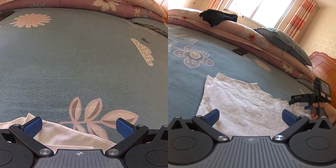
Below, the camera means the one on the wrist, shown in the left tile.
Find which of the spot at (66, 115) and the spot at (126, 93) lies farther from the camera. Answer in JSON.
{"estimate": "spot at (126, 93)"}
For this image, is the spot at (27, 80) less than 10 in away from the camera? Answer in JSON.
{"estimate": true}
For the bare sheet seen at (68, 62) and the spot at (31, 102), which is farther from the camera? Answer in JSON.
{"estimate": "bare sheet seen at (68, 62)"}
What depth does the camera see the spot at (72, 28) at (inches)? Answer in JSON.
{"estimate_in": 12.9}
